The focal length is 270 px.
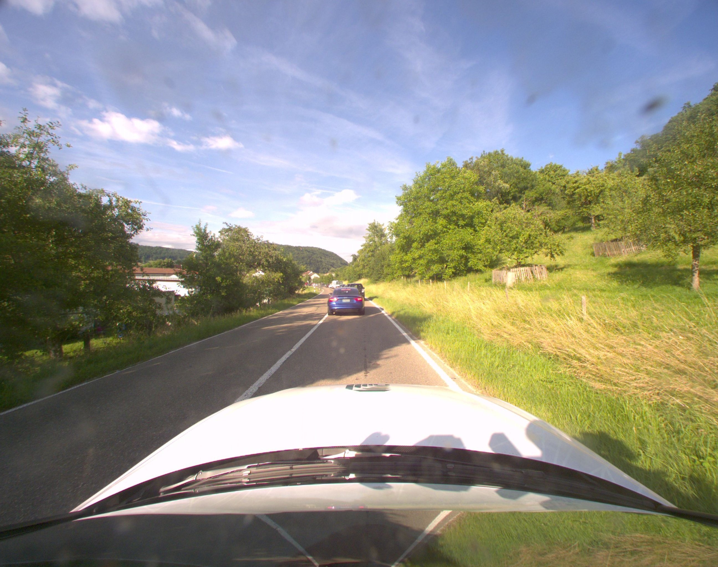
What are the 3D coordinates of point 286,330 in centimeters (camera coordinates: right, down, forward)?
(-263, 163, 917)

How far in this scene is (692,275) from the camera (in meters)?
10.2

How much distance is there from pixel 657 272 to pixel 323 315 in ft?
49.7

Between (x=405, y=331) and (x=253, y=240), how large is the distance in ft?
67.4

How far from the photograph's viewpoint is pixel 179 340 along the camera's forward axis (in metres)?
7.18

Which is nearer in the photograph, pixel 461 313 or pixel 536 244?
pixel 461 313

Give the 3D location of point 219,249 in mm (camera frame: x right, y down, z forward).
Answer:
(-7633, -1706, 14167)

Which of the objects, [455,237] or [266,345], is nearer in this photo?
[266,345]

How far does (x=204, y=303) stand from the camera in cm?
1321

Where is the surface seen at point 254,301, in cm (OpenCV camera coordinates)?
(-778, 135, 1916)

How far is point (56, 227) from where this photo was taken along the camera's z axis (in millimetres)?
5881

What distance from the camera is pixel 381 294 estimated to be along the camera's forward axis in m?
30.0

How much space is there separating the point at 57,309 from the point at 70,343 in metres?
13.2

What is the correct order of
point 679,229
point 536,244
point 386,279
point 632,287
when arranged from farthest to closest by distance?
point 386,279
point 536,244
point 632,287
point 679,229

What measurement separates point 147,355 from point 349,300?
7.78 meters

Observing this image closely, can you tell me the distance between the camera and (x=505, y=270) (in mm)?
15992

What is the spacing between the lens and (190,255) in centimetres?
1487

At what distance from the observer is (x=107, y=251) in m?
7.59

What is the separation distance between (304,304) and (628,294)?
17948 mm

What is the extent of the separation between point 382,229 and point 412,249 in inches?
1319

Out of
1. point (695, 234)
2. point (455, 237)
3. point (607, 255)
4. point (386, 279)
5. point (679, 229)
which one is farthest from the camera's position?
point (386, 279)

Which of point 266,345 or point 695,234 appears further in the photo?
point 695,234

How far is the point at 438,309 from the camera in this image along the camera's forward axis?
11957 mm
